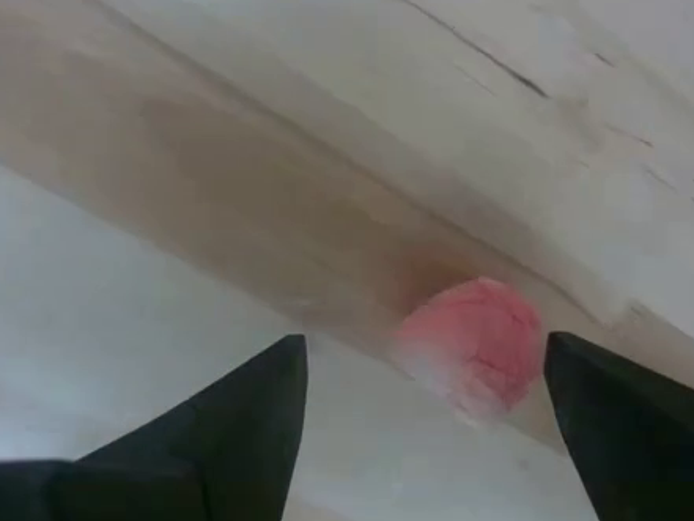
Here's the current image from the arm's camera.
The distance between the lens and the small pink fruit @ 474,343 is 0.099 metres.
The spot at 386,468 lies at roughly 0.127 metres from the camera.
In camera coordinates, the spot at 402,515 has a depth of 0.133 metres.
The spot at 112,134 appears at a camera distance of 0.096 metres.
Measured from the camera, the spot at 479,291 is 0.102 metres away.
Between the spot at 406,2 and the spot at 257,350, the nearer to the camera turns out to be the spot at 406,2.
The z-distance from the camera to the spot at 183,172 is 0.099 metres.
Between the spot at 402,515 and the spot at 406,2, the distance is 0.120 metres.
